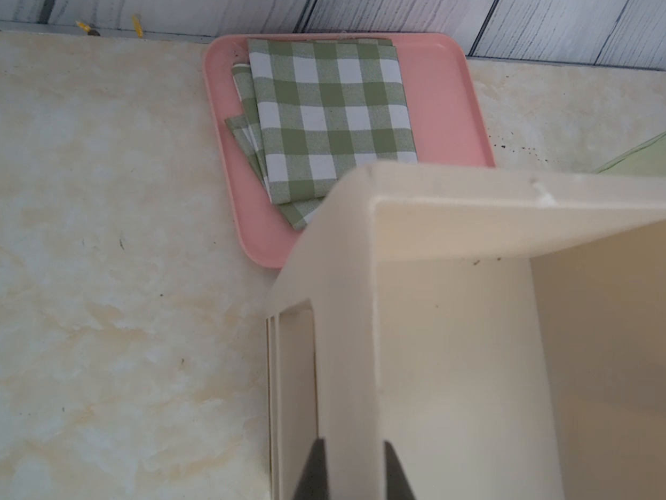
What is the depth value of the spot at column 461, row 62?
The camera is separated from the spot at column 461, row 62 by 42.6 cm.
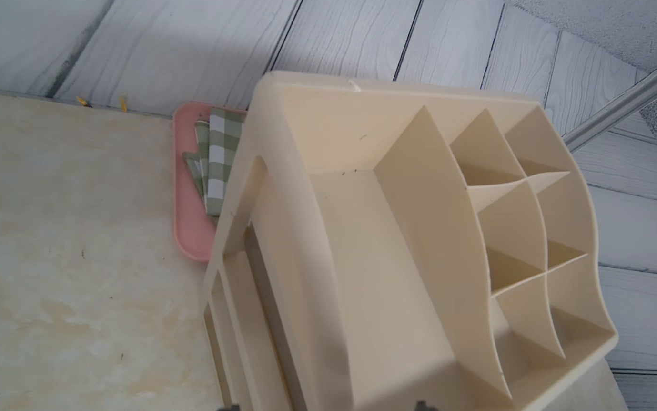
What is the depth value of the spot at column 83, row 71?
The camera is separated from the spot at column 83, row 71 by 37.5 cm.
